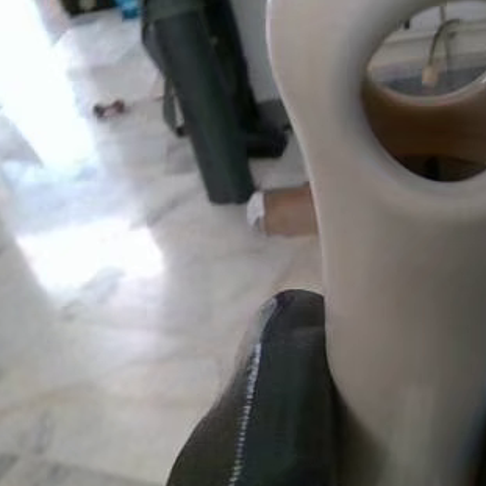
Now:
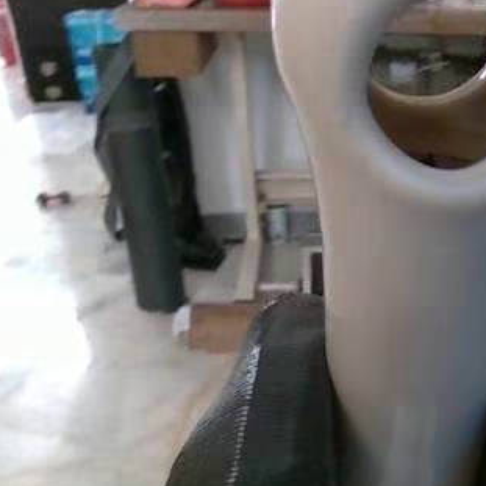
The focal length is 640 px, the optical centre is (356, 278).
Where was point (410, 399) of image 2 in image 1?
moved
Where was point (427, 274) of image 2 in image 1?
moved
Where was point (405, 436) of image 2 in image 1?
moved
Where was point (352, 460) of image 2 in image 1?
on the gripper
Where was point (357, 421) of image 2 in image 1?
on the gripper
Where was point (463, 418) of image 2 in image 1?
on the gripper
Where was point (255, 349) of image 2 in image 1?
on the gripper
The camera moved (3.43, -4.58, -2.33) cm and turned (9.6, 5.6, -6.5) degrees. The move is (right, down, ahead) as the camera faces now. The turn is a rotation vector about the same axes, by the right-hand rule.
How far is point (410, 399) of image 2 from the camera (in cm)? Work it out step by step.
Same point in image 1: it moved, so can't triangulate
Depth: about 6.9 cm
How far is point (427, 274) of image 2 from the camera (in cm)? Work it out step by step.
Same point in image 1: it moved, so can't triangulate
Depth: about 6.0 cm
